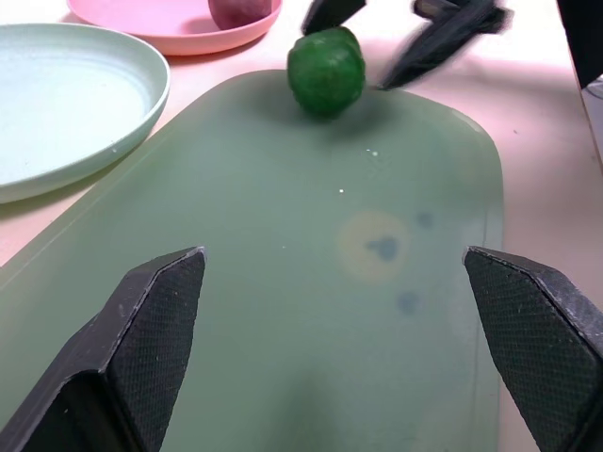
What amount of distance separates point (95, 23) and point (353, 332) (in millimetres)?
335

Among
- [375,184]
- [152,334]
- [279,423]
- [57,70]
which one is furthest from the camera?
[57,70]

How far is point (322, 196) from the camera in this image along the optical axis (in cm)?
20.7

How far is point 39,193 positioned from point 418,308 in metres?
0.203

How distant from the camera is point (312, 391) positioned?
137 mm

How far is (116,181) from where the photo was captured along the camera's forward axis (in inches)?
8.20

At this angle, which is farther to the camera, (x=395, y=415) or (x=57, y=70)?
(x=57, y=70)

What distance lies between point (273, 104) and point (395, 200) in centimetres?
11.8

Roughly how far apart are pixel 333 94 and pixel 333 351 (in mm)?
161

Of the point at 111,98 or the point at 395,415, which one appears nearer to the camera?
the point at 395,415

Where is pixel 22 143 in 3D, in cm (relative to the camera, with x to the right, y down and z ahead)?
(-17.4, -5.2, 22.8)

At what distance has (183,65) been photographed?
0.312 metres

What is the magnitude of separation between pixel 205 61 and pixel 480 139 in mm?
231

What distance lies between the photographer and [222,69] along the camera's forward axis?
1.016ft

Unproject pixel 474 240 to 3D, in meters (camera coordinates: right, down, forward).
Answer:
(0.089, 0.007, 0.191)

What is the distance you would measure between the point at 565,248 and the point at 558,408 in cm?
15.9

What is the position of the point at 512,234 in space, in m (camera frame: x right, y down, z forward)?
(0.112, 0.004, 0.196)

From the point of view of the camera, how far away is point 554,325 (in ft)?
0.216

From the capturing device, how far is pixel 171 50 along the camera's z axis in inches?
11.98

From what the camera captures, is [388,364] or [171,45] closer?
[388,364]

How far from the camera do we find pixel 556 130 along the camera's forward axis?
0.876 feet

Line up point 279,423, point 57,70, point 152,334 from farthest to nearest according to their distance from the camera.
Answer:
point 57,70
point 279,423
point 152,334

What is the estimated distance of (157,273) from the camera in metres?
0.076
